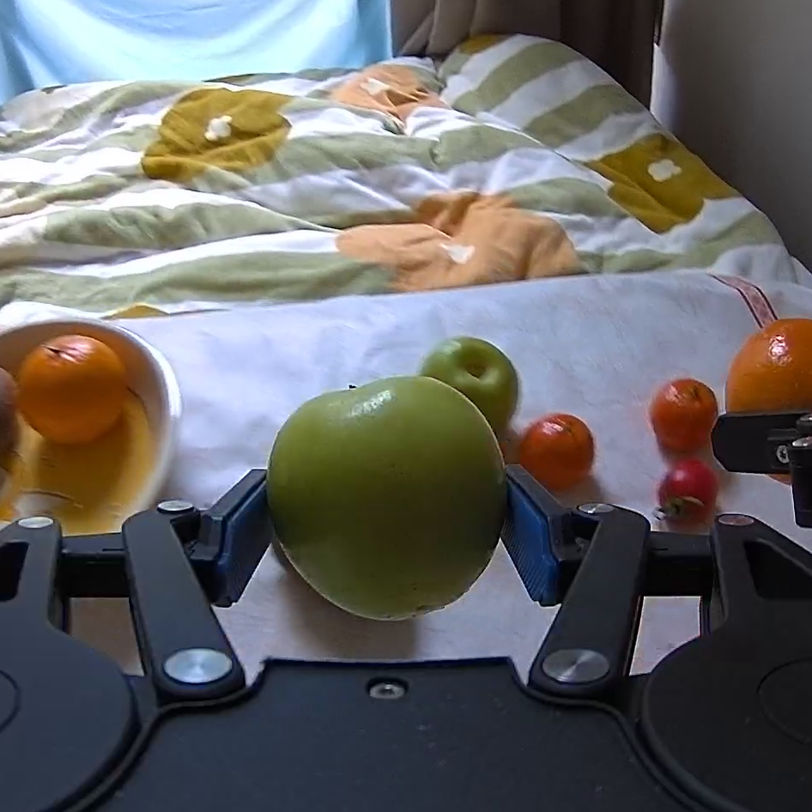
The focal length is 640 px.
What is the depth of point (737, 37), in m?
1.002
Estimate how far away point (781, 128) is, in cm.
94.0
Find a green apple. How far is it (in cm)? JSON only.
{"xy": [384, 475], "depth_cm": 11.9}
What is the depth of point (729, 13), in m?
1.005
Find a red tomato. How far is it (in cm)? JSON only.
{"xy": [689, 487], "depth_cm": 27.2}
